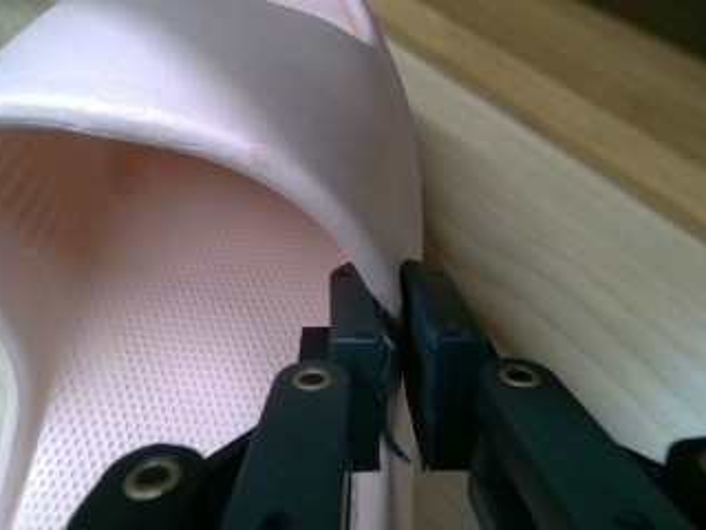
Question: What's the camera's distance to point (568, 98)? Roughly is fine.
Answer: Looks like 21 centimetres.

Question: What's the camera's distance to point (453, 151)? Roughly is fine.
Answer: Looks like 22 centimetres.

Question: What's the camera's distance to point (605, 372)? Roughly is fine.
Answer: Looks like 17 centimetres.

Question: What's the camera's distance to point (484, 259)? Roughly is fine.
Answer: Looks like 19 centimetres.

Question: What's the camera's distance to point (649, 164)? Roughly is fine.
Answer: Looks like 19 centimetres.

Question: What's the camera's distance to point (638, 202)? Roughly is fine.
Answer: Looks like 20 centimetres.

